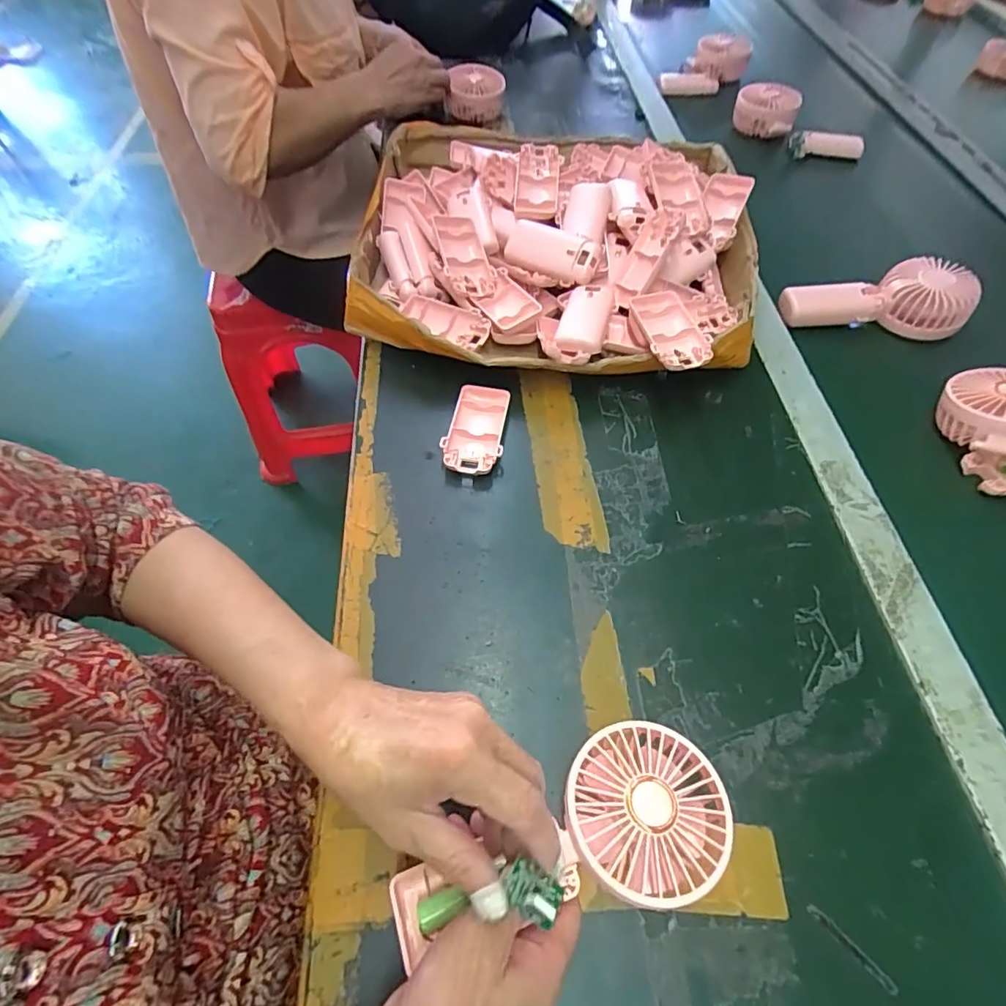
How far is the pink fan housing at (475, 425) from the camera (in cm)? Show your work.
Endpoints: (479, 386), (466, 475)
Physical span ≈ 7.9 cm
Apparent span = √((479 - 466)² + (475 - 386)²) = 90 px
Focal length ≈ 540 px
Distance = focal length · physical span / apparent span = 540 · 7.9 / 90 = 47.4 cm
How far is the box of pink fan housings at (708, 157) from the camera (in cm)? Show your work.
Endpoints: (353, 252), (760, 281)
Physical span ≈ 43.7 cm
Apparent span = √((760 - 353)² + (281 - 252)²) = 408 px
Distance = focal length · physical span / apparent span = 540 · 43.7 / 408 = 57.8 cm
